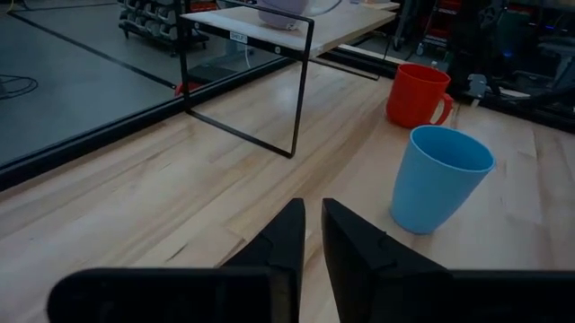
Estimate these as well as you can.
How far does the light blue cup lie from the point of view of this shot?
Approximately 251 mm

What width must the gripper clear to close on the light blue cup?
Approximately 71 mm

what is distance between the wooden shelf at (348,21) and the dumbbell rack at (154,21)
Approximately 3320 mm

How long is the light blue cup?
Approximately 114 mm

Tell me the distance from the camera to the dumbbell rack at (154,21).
Approximately 3106 mm

